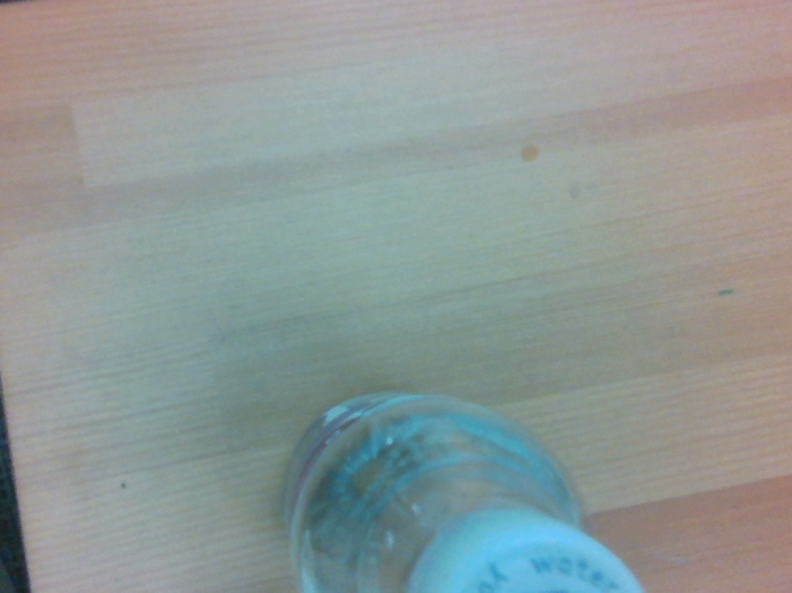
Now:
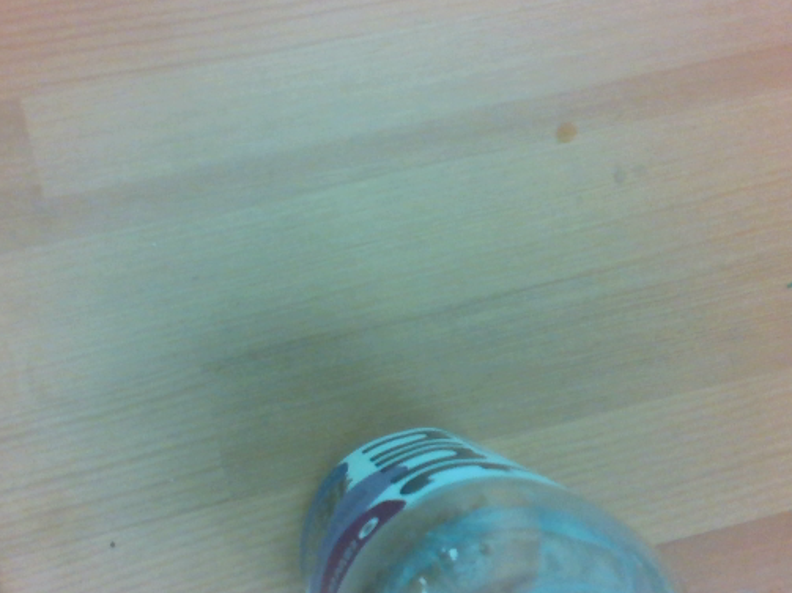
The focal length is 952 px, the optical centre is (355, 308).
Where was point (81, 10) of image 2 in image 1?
[123, 33]
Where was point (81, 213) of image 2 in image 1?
[113, 201]
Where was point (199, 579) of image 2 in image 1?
[196, 519]
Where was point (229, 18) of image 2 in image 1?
[247, 44]
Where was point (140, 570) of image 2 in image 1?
[147, 508]
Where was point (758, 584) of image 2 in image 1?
[686, 553]
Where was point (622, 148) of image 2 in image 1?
[579, 169]
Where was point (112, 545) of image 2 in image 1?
[123, 485]
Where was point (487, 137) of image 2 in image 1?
[462, 154]
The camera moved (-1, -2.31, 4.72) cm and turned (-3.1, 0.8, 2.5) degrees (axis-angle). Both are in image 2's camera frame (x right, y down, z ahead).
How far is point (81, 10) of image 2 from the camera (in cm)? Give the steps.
In image 1: (123, 33)
Lens distortion: small
Without the rotation = (123, 33) rotated by (3.1, -0.8, -2.5) degrees = (92, -14)
Disparity in y = -14 − 10 = -24 px
Pixels from centre = -14 − 308 = -322 px
Depth = (focal length × move down − pixels from centre × move ahead) ÷ disparity = (952 × (-2.31) − (-322) × 4.72) ÷ (-24) = (-2199.12 − (-1519.84)) ÷ (-24) = -679.28 ÷ (-24) = 28.3 cm
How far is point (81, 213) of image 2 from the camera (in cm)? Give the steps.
In image 1: (113, 201)
Lens distortion: small
Without the rotation = (113, 201) rotated by (3.1, -0.8, -2.5) degrees = (91, 159)
Disparity in y = 159 − 213 = -54 px
Pixels from centre = 159 − 308 = -149 px
Depth = (focal length × move down − pixels from centre × move ahead) ÷ disparity = (952 × (-2.31) − (-149) × 4.72) ÷ (-54) = (-2199.12 − (-703.28)) ÷ (-54) = -1495.84 ÷ (-54) = 27.7 cm
